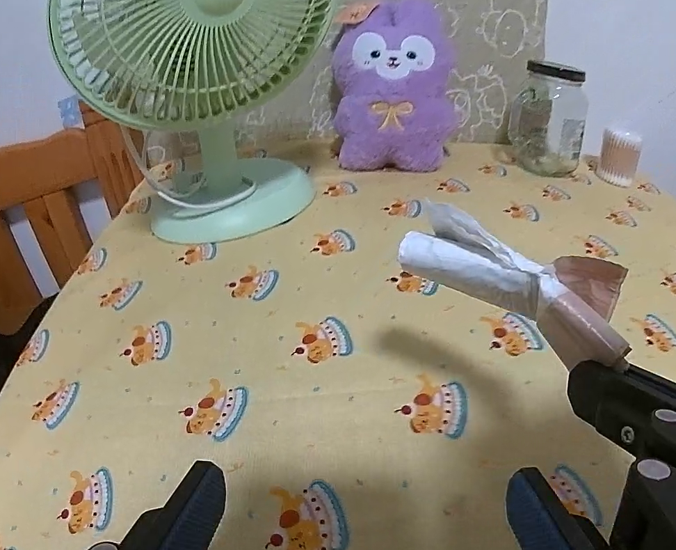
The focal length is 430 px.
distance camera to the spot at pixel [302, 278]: 31.5 cm
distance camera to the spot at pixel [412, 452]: 18.9 cm
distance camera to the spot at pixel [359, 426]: 20.4 cm
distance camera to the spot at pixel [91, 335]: 28.0 cm
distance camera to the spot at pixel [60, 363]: 25.8 cm
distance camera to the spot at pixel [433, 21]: 44.7 cm
